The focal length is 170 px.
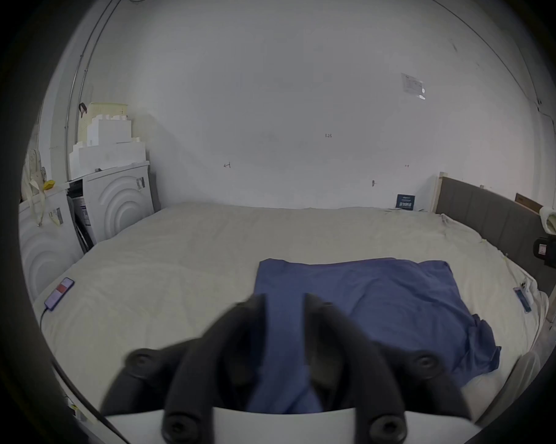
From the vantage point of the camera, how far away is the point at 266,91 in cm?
87.7

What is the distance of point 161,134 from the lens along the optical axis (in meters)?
1.006

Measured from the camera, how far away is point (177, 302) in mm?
348

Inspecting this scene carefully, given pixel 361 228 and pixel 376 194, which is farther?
pixel 376 194

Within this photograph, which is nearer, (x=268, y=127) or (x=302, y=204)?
(x=268, y=127)

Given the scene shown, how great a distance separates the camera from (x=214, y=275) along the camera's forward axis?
45.5 centimetres

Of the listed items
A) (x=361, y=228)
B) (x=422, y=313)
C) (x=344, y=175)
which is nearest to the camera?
(x=422, y=313)

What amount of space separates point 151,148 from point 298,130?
112.2cm

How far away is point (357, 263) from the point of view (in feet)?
1.648

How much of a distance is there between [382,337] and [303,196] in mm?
943

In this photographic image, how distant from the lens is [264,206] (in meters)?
1.158

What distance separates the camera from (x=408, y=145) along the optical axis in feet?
3.006

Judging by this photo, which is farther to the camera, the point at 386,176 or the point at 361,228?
the point at 386,176

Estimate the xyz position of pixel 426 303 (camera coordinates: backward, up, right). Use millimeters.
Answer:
(-303, -214, 377)

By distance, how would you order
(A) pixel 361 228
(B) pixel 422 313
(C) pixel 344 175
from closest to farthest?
(B) pixel 422 313, (A) pixel 361 228, (C) pixel 344 175

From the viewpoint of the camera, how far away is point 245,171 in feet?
3.553

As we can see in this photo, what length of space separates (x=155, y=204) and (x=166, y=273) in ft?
3.539

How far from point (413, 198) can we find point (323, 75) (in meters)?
1.087

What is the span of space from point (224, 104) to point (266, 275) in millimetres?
1059

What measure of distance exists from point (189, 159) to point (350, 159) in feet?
3.578

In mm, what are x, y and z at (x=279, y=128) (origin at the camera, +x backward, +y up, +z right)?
(-967, 573, 6)

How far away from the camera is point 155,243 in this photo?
1.926 ft

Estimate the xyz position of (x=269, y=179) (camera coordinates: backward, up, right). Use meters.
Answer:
(-1.090, 0.273, -0.058)
